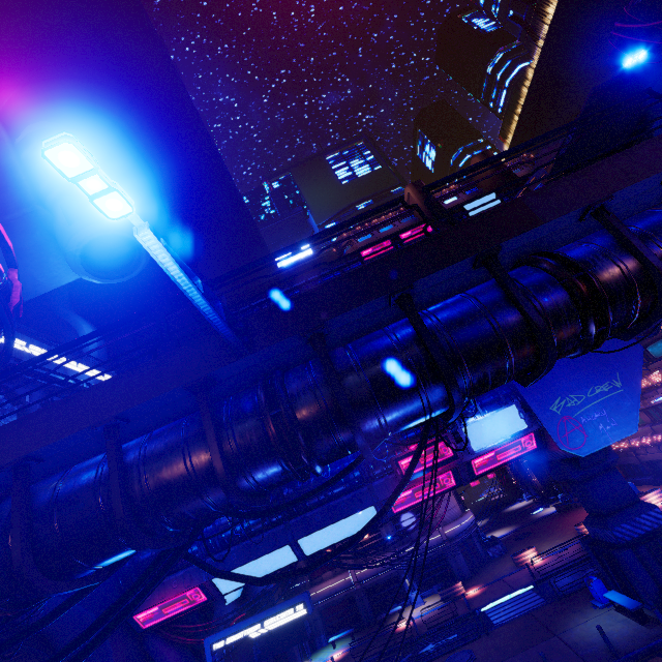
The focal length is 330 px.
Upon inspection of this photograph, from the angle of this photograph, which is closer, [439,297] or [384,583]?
[439,297]

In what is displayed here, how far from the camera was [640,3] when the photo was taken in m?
10.3

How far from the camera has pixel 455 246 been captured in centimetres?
530

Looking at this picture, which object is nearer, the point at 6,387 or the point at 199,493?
the point at 199,493

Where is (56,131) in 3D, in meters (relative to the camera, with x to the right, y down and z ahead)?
(-25.46, -18.46, 30.69)

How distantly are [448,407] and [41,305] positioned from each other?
1750 inches

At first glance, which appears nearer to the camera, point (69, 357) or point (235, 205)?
point (69, 357)

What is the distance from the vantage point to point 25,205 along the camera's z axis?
988 inches

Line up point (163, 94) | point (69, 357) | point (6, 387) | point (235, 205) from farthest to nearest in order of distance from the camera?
1. point (235, 205)
2. point (163, 94)
3. point (69, 357)
4. point (6, 387)

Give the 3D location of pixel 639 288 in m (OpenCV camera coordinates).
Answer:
(4.67, -0.65, 5.01)

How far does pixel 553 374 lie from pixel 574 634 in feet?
44.0

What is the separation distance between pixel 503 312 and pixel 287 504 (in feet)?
16.0

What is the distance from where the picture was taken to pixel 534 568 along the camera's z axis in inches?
1013

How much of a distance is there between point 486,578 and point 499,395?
2178cm

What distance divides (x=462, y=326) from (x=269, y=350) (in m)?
3.01

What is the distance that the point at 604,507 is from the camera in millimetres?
18453

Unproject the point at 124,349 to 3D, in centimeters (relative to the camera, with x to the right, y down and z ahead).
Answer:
(-2620, 230, 4203)

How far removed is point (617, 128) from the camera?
1495cm

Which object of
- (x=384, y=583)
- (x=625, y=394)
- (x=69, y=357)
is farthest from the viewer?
(x=384, y=583)

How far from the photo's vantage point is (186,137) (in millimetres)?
53656

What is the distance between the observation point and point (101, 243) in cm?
2583

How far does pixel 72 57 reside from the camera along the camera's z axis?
3800 centimetres

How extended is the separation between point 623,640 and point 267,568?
17.3 m
